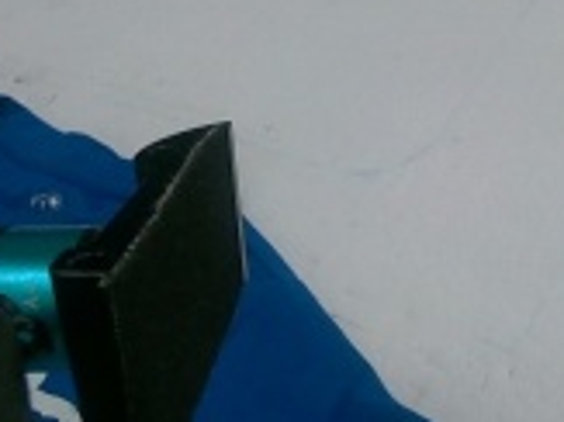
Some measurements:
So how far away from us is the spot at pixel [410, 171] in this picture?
31 centimetres
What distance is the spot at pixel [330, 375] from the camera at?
24 centimetres
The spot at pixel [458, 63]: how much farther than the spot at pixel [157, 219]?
27 centimetres
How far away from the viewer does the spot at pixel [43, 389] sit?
27 centimetres
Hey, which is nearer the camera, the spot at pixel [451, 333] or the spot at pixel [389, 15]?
the spot at pixel [451, 333]
